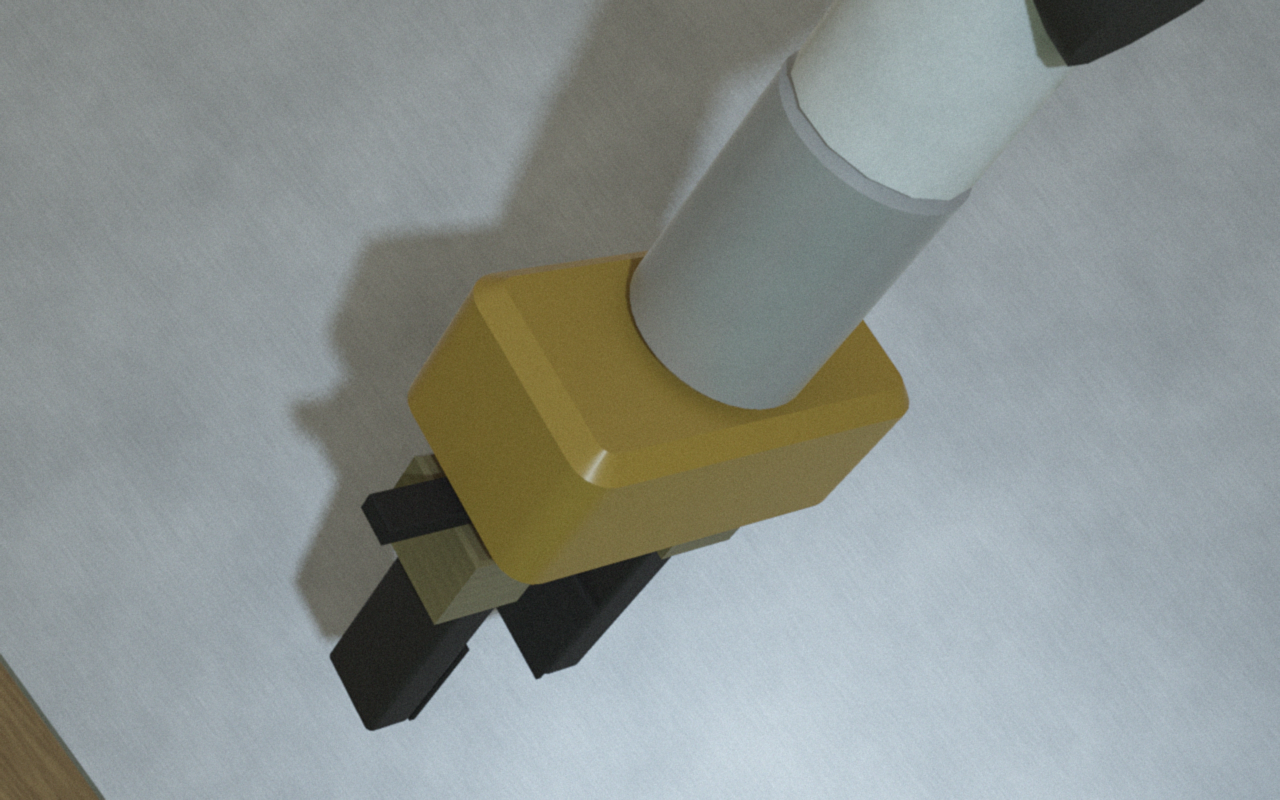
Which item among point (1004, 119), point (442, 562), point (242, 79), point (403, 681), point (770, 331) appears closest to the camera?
point (1004, 119)

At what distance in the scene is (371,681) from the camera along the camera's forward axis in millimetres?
463

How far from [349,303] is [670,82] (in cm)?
13.0

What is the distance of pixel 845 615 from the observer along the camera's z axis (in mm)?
612

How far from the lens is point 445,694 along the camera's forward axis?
60.1 cm

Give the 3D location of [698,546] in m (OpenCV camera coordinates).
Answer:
(0.014, 0.036, 0.469)

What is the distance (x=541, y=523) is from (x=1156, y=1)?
154 millimetres

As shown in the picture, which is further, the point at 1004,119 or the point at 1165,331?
the point at 1165,331

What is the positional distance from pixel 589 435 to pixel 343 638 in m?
0.131

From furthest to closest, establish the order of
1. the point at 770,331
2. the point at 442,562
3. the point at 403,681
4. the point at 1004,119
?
the point at 403,681 → the point at 442,562 → the point at 770,331 → the point at 1004,119

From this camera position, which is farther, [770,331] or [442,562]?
[442,562]

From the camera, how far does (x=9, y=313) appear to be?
24.02 inches

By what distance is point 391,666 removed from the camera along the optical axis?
455 millimetres

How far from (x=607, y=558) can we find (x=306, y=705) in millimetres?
229

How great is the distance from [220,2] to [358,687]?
268 millimetres

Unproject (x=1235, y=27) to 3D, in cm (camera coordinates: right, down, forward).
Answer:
(20.3, -12.7, 64.7)

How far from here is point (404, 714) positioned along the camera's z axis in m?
0.471

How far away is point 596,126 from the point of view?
0.630 metres

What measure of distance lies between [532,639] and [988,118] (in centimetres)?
22.3

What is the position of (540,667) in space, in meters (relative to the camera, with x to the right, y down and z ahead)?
(-0.026, 0.071, 0.502)

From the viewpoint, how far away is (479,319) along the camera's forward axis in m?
0.381

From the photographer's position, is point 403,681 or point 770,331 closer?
point 770,331

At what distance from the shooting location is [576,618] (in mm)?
487
